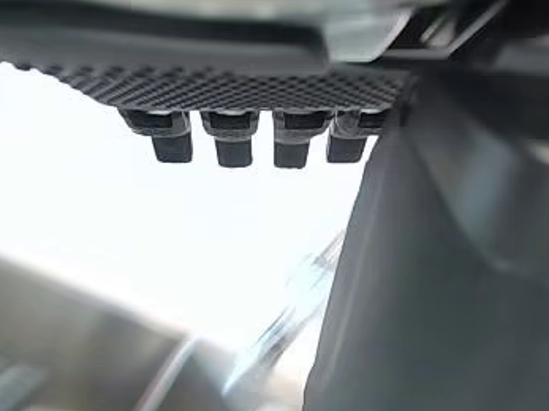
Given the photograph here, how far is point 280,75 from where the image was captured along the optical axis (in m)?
0.064

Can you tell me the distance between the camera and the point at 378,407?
5.5cm

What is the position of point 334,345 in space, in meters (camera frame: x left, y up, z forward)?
(-0.008, -0.019, 0.064)

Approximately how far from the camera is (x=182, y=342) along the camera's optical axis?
0.396 m

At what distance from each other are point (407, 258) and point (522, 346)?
0.014 metres

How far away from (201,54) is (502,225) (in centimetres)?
3.5

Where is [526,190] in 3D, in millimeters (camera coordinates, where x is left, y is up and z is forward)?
(-22, 1, 42)

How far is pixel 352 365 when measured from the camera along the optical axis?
0.191ft

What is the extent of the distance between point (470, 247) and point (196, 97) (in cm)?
4.6

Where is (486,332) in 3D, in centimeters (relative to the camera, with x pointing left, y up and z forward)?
(-2.1, -1.3, 4.7)

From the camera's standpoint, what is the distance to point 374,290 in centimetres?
5.5

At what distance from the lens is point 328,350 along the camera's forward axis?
6.6cm

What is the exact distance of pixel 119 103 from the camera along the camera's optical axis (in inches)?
3.23

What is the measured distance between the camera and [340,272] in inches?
2.58

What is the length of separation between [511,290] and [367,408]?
0.023 meters

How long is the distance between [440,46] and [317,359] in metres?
0.046

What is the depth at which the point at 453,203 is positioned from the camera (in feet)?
0.153

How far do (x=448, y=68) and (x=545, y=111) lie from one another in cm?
1.1
